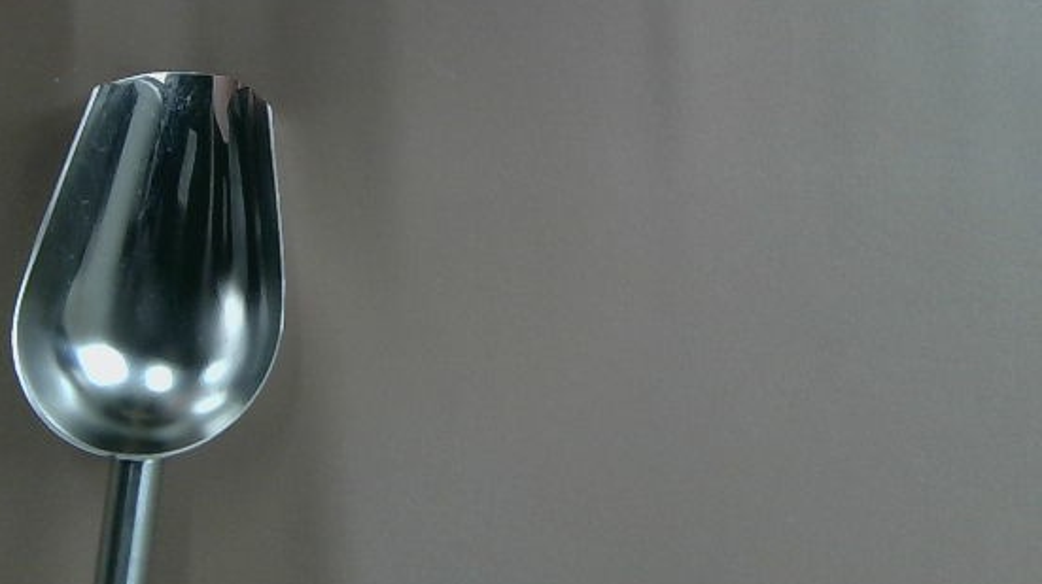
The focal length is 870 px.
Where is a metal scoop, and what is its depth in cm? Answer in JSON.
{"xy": [148, 301], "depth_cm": 33.3}
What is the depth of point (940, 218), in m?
0.366
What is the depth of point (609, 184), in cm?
36.4
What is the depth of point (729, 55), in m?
0.366
